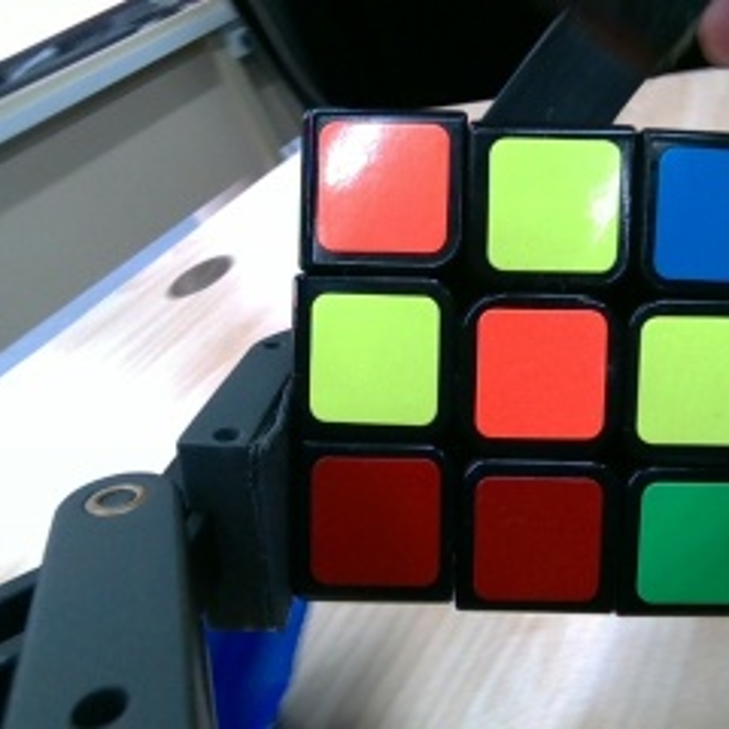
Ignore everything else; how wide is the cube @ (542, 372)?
1.6 centimeters
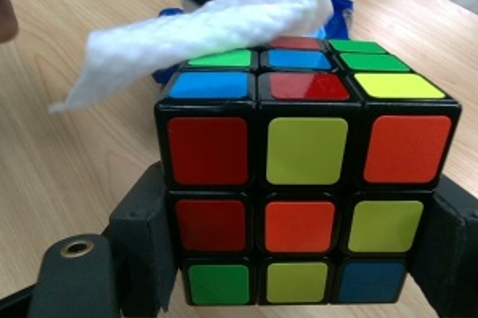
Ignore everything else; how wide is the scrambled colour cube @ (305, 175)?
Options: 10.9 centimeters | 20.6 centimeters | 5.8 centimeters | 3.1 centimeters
5.8 centimeters
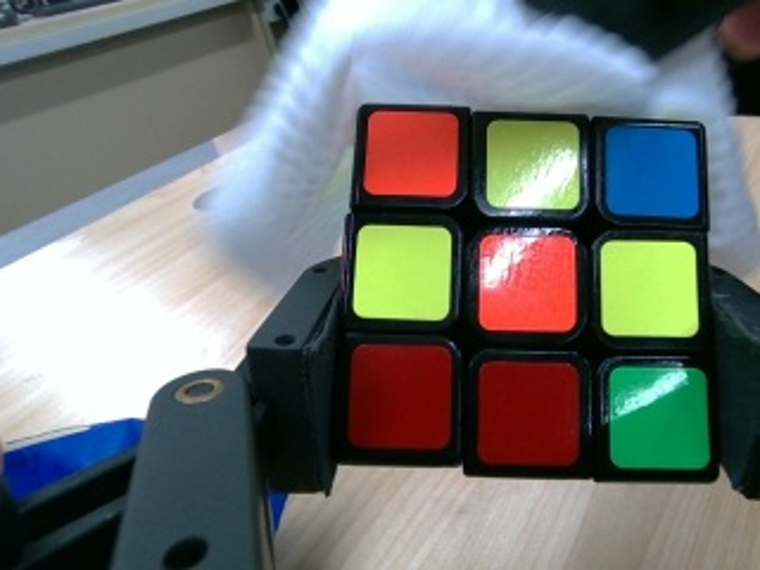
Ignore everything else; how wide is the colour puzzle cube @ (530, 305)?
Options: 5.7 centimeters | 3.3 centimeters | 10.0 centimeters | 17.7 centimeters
5.7 centimeters
